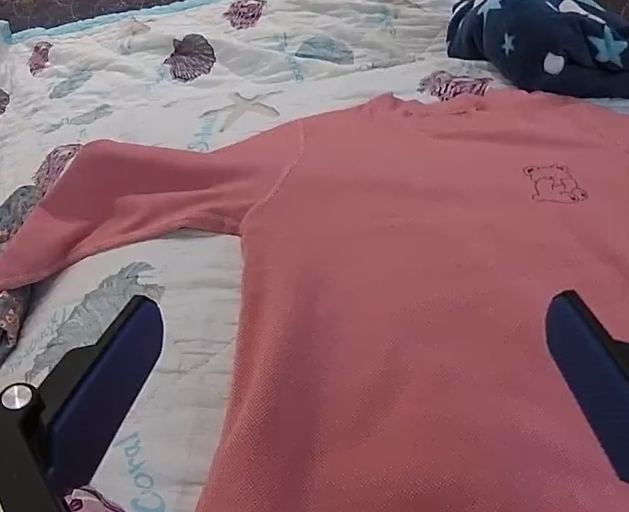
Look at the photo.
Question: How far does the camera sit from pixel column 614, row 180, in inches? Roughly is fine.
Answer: Roughly 13 inches from the viewpoint.

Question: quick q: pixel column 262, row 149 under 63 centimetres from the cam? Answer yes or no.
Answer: Yes

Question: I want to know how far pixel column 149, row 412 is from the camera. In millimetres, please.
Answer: Approximately 256 millimetres.

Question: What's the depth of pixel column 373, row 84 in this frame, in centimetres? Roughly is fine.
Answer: The depth is 53 centimetres.

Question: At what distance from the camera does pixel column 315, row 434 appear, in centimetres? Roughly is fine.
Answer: About 22 centimetres from the camera.

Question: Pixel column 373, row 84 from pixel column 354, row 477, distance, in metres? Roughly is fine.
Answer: ~0.45 metres

